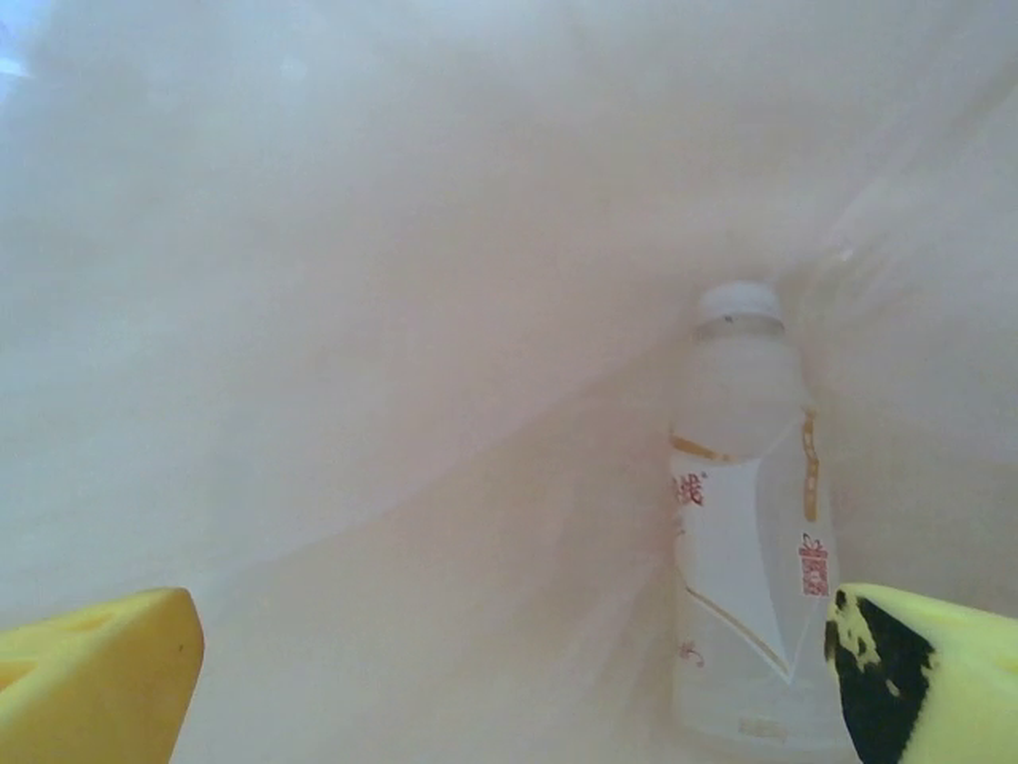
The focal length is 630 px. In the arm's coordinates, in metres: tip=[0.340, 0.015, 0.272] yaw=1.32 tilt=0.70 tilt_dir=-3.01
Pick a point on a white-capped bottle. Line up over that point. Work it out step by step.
White-capped bottle: at (740, 541)
Going straight down, the gripper lands at: (654, 529)
Error right in the image ≈ 0.041 m
Error up in the image ≈ -0.001 m
Image right, in the arm's axes = (cos(yaw), sin(yaw)) = (cos(1.32), sin(1.32)) = (0.248, 0.969)
Image up, in the arm's axes = (-sin(yaw), cos(yaw)) = (-0.969, 0.248)
Move = error right * image right + error up * image up = 0.041 * (0.248, 0.969) + (-0.001) * (-0.969, 0.248) = (0.011, 0.039) m
New position = tip + move = (0.340, 0.015) + (0.011, 0.039) = (0.351, 0.054) m
Distance to move = sqrt(0.011^2 + 0.039^2) = 0.041 m
Already lined up (within 0.02 m)? 0.041 >= 0.02, so no
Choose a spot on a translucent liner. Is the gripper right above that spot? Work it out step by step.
Translucent liner: at (318, 319)
Going straight down, the gripper lands at: (654, 529)
Error right in the image ≈ -0.219 m
Error up in the image ≈ 0.141 m
Image right, in the arm's axes = (cos(yaw), sin(yaw)) = (cos(1.32), sin(1.32)) = (0.248, 0.969)
Image up, in the arm's axes = (-sin(yaw), cos(yaw)) = (-0.969, 0.248)
Move = error right * image right + error up * image up = -0.219 * (0.248, 0.969) + 0.141 * (-0.969, 0.248) = (-0.191, -0.177) m
New position = tip + move = (0.340, 0.015) + (-0.191, -0.177) = (0.149, -0.162) m
Distance to move = sqrt((-0.191)^2 + (-0.177)^2) = 0.260 m
Lined up (within 0.02 m)? 0.260 >= 0.02, so no
